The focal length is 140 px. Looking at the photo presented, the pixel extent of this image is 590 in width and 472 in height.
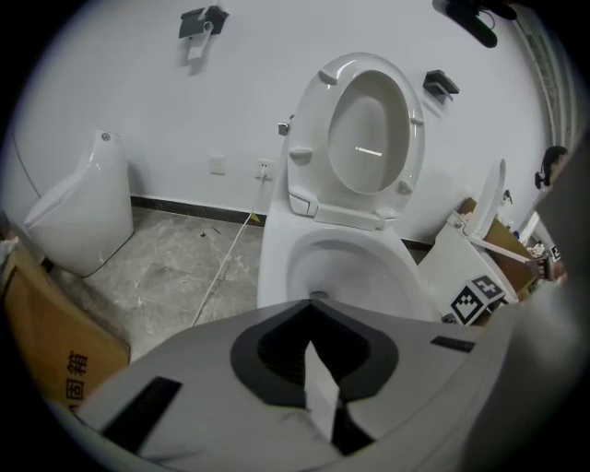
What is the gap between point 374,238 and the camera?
340 mm

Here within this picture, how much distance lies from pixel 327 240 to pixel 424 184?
838 mm

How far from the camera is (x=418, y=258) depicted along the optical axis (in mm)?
971

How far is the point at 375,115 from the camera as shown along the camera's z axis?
27.2 centimetres

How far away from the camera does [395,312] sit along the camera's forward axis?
0.265 meters

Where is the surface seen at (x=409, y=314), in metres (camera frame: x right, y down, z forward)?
(0.224, 0.177, 0.228)

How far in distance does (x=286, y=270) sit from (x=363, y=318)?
5.80 inches

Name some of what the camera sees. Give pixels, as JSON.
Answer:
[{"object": "urinal", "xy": [78, 211]}]

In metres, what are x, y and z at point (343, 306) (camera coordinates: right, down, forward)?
(0.028, 0.055, 0.093)

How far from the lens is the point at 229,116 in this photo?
456mm

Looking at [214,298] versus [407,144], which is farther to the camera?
[214,298]

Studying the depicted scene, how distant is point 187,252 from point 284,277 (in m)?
0.679

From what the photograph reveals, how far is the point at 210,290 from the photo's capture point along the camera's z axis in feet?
1.571

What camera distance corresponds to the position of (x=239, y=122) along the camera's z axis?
478 millimetres

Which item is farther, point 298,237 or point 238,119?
point 238,119

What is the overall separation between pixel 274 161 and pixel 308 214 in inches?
17.05

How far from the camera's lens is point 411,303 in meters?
0.235

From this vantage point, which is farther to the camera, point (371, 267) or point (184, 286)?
point (184, 286)
